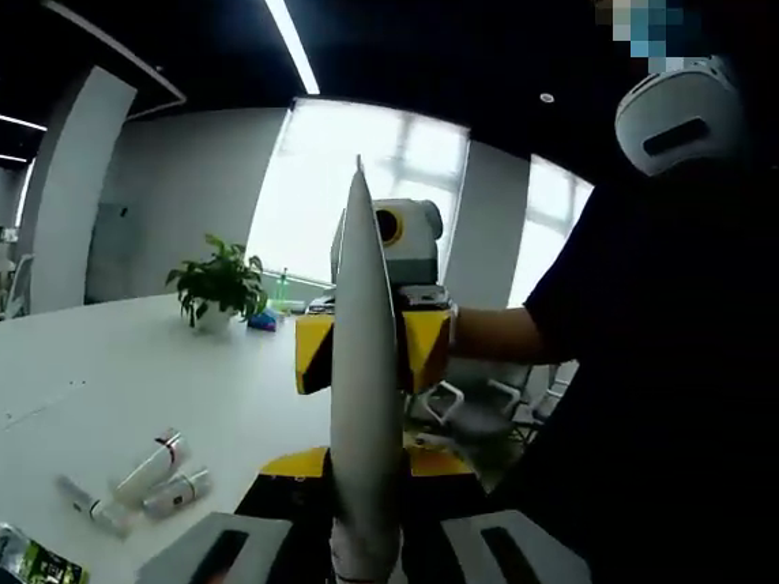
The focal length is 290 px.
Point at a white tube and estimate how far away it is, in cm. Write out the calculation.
Position in the image: (367, 398)
Endpoints: (332, 383), (396, 383)
Apparent span = 396 - 332 = 64 px
Real span ~ 2.1 cm
Depth = focal length * real span / apparent span = 290 * 2.1 / 64 = 9.5 cm
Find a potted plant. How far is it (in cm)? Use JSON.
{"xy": [218, 289], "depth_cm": 92.5}
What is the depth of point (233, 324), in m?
1.179
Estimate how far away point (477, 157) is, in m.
2.255
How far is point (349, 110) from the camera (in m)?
2.288
